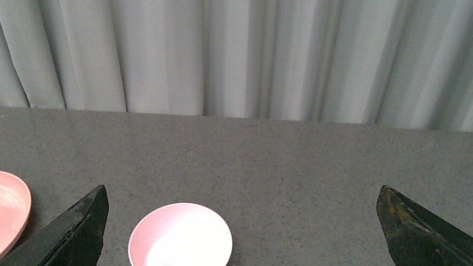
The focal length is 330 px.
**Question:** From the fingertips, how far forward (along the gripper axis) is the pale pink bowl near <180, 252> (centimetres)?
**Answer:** 20.8

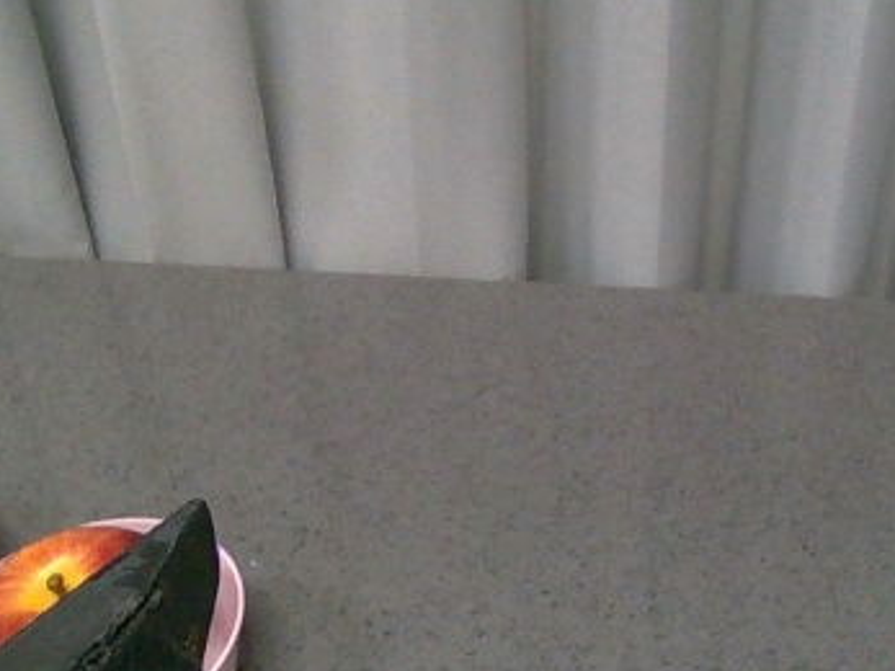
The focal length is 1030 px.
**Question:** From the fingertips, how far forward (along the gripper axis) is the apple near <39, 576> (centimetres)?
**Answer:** 21.3

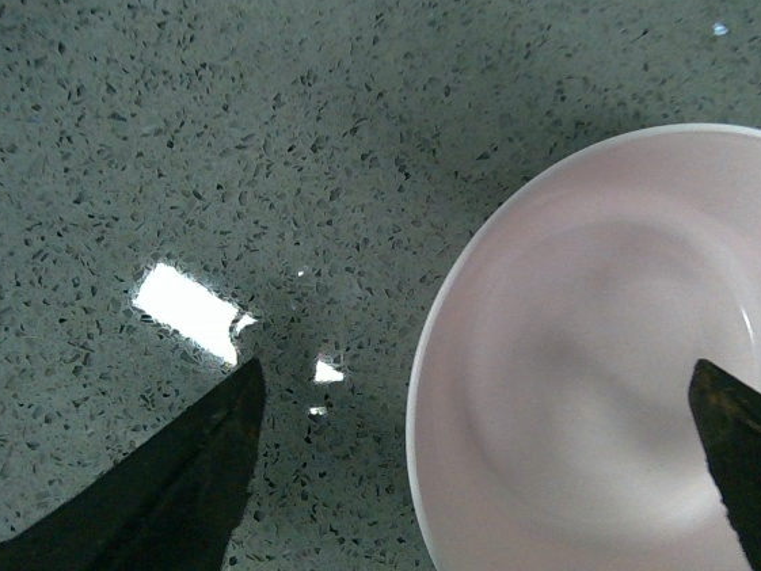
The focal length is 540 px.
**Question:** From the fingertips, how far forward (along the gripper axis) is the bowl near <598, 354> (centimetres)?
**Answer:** 3.6

